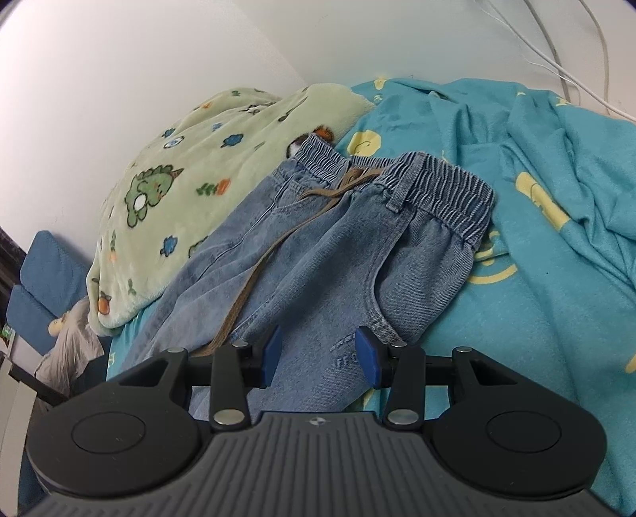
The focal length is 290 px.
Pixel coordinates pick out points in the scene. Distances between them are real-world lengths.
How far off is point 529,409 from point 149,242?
0.68 meters

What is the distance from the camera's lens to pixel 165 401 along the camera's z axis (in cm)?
5.7

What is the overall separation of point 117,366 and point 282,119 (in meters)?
0.68

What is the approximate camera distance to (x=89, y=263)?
1.05 meters

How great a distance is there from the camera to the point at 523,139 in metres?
0.20

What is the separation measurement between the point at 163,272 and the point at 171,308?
0.14 metres

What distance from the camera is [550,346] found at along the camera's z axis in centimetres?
12.6

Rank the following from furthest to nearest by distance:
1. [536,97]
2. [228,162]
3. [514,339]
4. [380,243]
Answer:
[228,162], [536,97], [380,243], [514,339]

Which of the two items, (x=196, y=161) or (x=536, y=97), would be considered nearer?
(x=536, y=97)

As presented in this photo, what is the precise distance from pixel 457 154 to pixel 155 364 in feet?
1.05

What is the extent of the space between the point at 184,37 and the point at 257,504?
51.05 inches

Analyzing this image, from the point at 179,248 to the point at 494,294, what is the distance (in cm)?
53.9

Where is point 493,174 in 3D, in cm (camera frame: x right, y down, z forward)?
(16.3, -7.9, 23.3)

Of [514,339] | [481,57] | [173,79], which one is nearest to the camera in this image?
[514,339]

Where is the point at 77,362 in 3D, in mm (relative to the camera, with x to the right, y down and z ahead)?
(-857, 365, 748)

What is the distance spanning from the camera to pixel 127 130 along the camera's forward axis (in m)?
0.91

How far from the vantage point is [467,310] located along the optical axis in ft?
0.59

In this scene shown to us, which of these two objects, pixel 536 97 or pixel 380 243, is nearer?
pixel 380 243

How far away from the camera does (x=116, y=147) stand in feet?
3.02

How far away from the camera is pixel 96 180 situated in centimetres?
93.8

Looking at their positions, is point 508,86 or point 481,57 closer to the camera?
point 508,86

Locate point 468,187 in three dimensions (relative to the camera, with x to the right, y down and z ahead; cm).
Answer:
(11.4, -5.5, 20.0)

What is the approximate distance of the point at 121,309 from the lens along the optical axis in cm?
60.5
